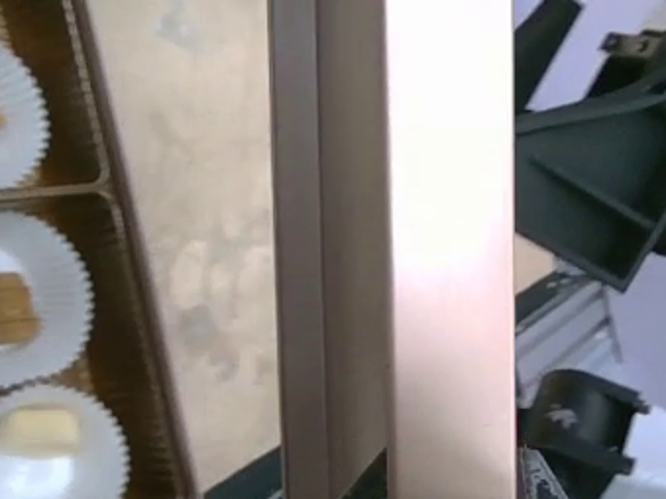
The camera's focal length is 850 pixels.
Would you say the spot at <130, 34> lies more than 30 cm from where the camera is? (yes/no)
yes

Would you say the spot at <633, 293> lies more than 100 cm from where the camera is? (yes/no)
no

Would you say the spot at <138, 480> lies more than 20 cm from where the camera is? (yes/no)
yes

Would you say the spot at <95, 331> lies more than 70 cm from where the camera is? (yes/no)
no

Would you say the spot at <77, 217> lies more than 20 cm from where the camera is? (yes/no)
yes

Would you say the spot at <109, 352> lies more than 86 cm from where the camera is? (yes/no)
no

